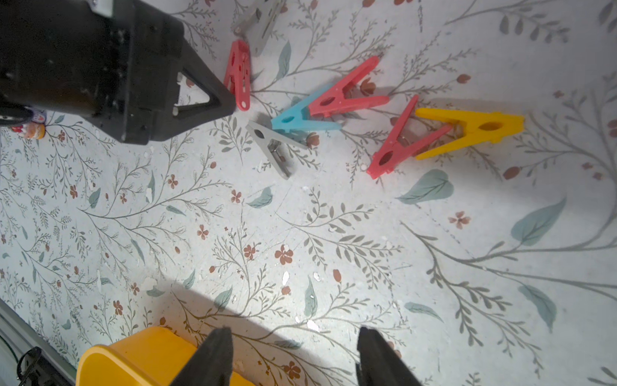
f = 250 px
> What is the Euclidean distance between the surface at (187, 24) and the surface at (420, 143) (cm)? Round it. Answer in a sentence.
The Euclidean distance from the surface at (187, 24) to the surface at (420, 143) measures 24 centimetres.
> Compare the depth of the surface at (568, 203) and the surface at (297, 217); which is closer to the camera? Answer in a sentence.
Looking at the surface at (568, 203) and the surface at (297, 217), what sits nearer the lens is the surface at (568, 203).
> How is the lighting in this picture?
Fairly dim, with soft shadows
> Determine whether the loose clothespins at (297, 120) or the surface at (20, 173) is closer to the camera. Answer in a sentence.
Between the loose clothespins at (297, 120) and the surface at (20, 173), the lens is nearest to the loose clothespins at (297, 120).
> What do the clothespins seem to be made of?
They seem to be made of plastic.
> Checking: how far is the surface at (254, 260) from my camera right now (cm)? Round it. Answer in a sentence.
Looking through the camera, the surface at (254, 260) is about 23 centimetres away.
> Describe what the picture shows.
Several colourful clothespins lie on a pale surface with a leaf and flower pattern, with a black gripper reaching in at the upper left and part of a yellow object at the lower left.
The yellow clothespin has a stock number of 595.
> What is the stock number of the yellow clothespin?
595
